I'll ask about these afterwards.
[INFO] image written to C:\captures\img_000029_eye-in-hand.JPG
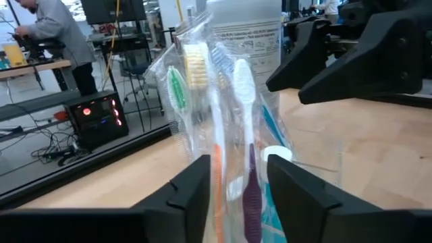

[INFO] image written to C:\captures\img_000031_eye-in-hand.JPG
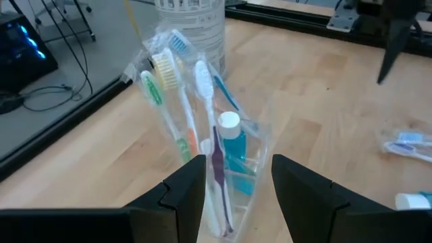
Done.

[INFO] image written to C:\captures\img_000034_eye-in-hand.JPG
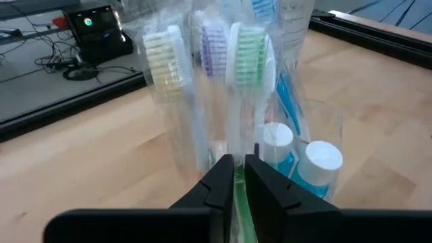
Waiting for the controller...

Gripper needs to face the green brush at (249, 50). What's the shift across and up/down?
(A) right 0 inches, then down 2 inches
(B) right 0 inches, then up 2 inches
B
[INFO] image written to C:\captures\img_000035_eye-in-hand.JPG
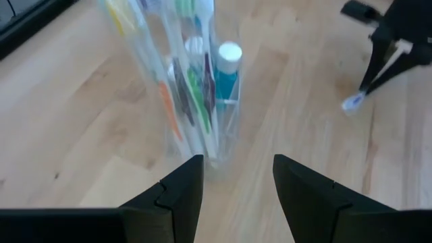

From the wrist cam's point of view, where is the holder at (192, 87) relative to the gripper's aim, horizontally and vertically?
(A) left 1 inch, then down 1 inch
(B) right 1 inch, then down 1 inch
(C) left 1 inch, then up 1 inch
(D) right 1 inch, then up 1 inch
C
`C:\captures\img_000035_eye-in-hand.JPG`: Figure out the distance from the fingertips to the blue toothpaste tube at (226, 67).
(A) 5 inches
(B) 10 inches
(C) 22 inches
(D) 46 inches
A
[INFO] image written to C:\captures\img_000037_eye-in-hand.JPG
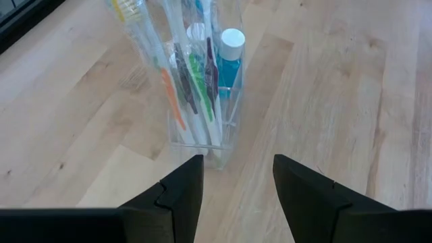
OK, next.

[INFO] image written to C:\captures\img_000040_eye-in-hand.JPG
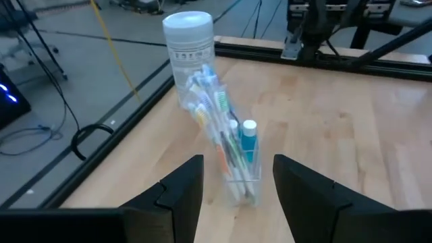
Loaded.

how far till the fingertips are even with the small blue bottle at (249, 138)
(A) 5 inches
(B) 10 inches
B
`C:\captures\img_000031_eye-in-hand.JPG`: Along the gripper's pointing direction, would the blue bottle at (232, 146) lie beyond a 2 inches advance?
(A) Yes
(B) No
A
